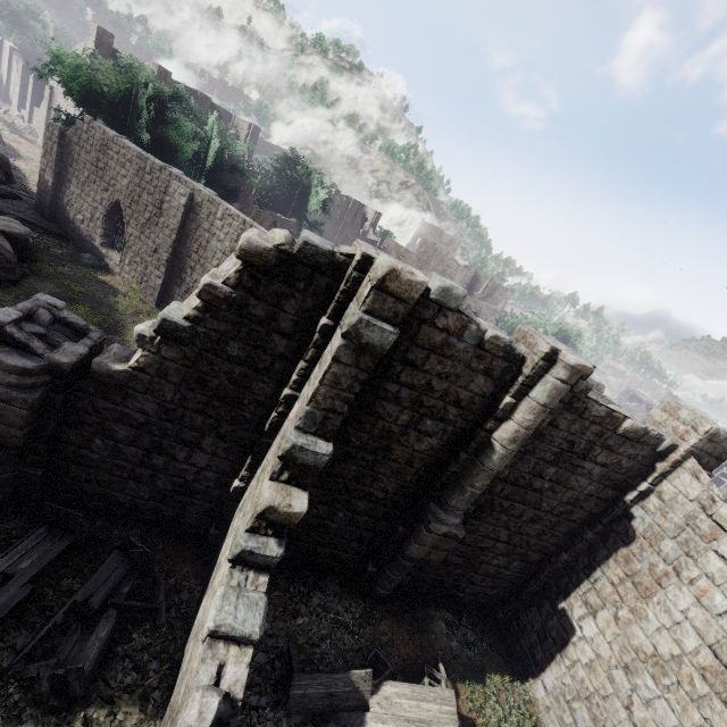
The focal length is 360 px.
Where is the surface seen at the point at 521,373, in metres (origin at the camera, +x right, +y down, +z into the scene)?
(3.37, 0.21, 7.74)

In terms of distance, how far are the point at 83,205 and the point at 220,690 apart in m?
24.7

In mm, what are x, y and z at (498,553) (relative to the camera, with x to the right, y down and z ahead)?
(3891, 5500, 10508)

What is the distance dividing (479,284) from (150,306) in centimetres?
7196

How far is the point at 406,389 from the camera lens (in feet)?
25.6

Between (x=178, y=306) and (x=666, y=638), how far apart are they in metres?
12.5

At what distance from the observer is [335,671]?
24.7 feet

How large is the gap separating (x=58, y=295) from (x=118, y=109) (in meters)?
18.3

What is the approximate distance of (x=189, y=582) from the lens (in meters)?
8.21

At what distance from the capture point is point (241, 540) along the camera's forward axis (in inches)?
249

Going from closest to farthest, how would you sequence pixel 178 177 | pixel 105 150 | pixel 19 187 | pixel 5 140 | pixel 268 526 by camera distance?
pixel 268 526
pixel 178 177
pixel 105 150
pixel 19 187
pixel 5 140

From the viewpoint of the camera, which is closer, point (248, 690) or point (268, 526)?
point (268, 526)

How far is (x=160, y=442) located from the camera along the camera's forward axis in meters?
7.84

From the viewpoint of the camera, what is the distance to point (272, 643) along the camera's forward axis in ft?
25.9

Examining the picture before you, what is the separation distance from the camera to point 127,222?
19.4 m

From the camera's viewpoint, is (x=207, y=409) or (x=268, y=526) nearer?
(x=268, y=526)

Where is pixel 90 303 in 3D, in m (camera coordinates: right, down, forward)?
(-11.65, -2.54, 15.50)

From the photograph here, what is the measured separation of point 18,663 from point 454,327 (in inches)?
367

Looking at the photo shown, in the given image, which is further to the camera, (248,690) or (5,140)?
(5,140)

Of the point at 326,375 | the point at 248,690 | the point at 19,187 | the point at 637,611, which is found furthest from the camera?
the point at 19,187

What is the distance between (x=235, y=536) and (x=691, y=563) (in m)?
9.81

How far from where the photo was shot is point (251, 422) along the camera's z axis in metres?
7.82

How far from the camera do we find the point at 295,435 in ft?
20.9
